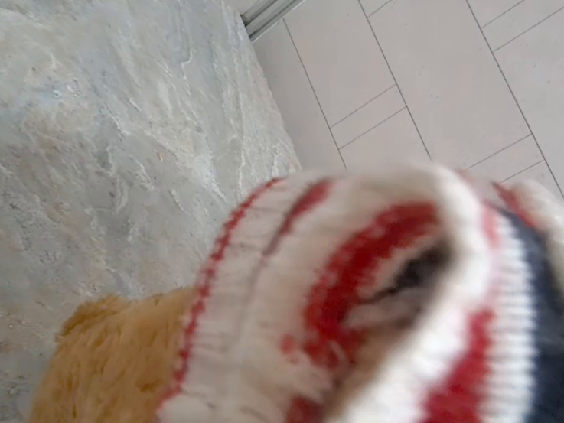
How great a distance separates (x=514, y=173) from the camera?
28.25 inches

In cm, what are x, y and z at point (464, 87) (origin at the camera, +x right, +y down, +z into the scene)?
(26.3, -16.3, 75.8)

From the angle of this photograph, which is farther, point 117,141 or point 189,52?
point 189,52

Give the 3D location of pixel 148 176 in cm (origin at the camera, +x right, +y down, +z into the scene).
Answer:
(-11.7, -2.6, 45.5)

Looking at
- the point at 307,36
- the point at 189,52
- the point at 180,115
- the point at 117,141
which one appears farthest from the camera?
the point at 307,36

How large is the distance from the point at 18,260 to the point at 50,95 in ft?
0.470

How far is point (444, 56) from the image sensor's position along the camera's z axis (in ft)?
2.541

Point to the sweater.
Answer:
(413, 392)

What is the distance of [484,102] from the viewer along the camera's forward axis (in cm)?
74.3

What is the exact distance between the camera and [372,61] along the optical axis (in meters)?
0.825

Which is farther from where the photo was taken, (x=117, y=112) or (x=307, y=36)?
(x=307, y=36)

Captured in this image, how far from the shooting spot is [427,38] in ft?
2.586

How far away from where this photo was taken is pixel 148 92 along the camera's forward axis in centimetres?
51.8

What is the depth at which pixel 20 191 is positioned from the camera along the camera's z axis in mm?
336

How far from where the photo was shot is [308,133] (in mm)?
868

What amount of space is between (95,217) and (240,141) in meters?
0.290

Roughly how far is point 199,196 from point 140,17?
20.7cm

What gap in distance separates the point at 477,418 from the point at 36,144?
0.363m
